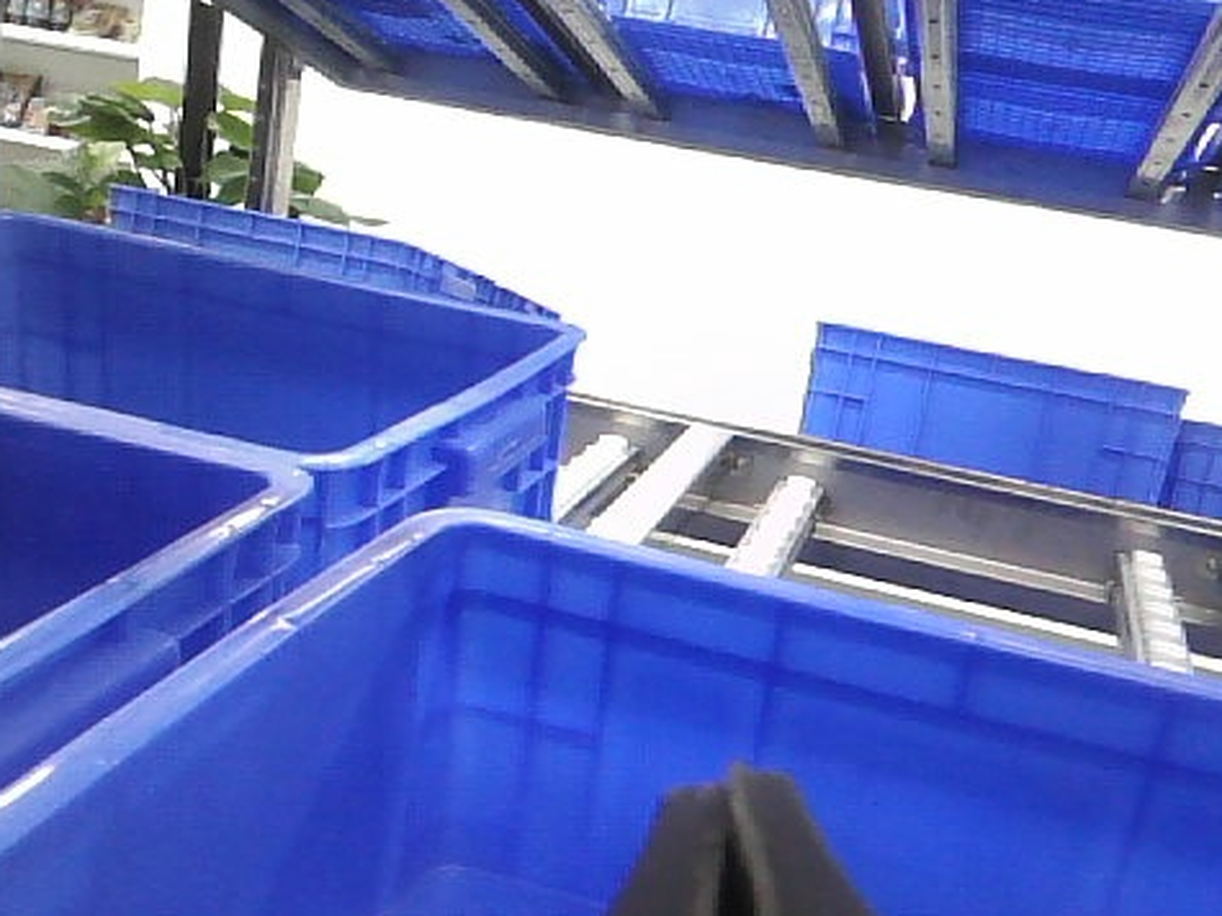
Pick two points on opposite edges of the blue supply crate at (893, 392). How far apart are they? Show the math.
True size ≈ 42.2 cm
Opposite edges: (812, 378), (1170, 447)
Size in pixels = sqrt((1170 - 812)^2 + (447 - 378)^2) = 365 px
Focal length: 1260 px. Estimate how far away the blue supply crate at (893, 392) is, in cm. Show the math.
Depth = focal length * true size / size in pixels = 1260 * 42.2 / 365 = 145.7 cm
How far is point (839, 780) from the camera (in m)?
0.480
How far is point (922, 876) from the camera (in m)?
0.485
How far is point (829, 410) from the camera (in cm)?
151.9
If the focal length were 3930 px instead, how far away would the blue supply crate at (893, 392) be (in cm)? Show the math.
Depth = focal length * true size / size in pixels = 3930 * 42.2 / 365 = 454.4 cm
